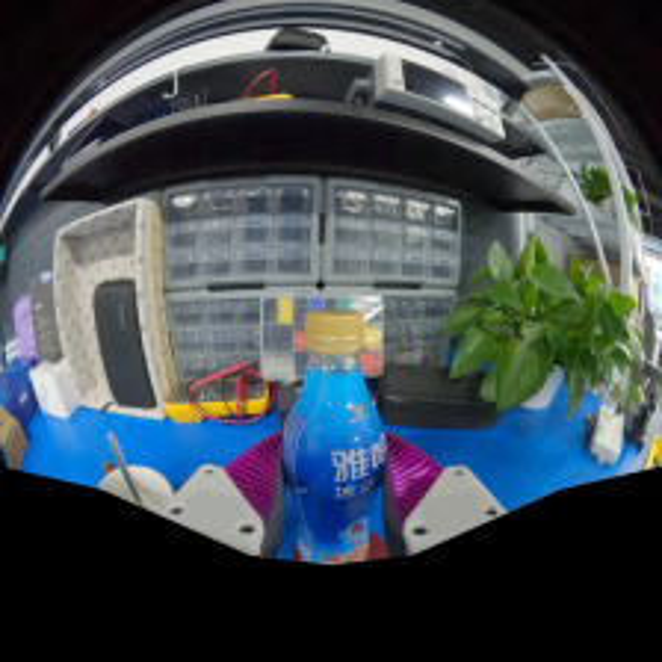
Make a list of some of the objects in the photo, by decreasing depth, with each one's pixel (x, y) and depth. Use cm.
clear plastic organizer box: [412, 317], 48.8 cm
clear plastic organizer box: [373, 231], 42.3 cm
clear plastic organizer box: [217, 329], 41.7 cm
clear plastic organizer box: [285, 350], 39.1 cm
clear plastic organizer box: [267, 229], 38.7 cm
yellow multimeter: [217, 397], 35.8 cm
black case: [409, 394], 35.0 cm
black speaker: [116, 314], 28.3 cm

